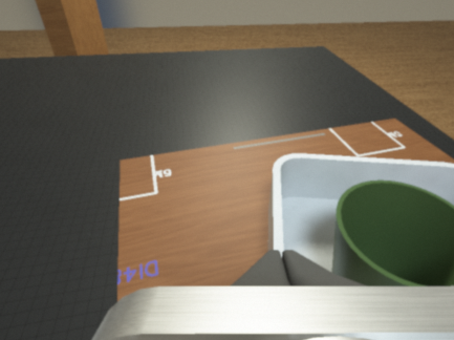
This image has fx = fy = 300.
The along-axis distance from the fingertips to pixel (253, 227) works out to 5.0 in.
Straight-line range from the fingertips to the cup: 5.0 in.
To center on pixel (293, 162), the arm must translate right.
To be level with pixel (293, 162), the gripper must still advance 5.7 in.
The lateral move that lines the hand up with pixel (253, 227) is 0.3 in to the left.
